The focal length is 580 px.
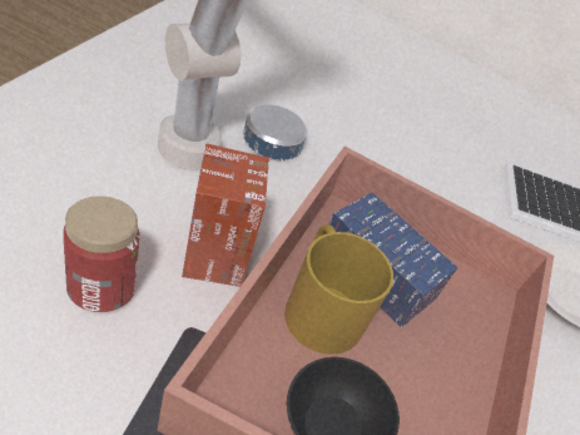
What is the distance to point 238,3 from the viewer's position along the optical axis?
1.948 feet

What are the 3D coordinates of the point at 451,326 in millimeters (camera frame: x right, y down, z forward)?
(193, 130, 666)

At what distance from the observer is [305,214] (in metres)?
0.643

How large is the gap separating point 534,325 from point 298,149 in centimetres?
38.9

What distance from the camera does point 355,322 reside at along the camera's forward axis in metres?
0.561

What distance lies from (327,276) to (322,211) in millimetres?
130

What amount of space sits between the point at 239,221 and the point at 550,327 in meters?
0.437

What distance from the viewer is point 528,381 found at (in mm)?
543

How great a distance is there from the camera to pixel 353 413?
0.552m

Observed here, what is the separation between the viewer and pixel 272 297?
2.080 ft

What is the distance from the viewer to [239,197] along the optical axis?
55.4cm

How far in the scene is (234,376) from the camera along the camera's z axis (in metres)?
0.556

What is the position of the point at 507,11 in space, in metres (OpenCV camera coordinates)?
(0.421, -0.396, 1.111)
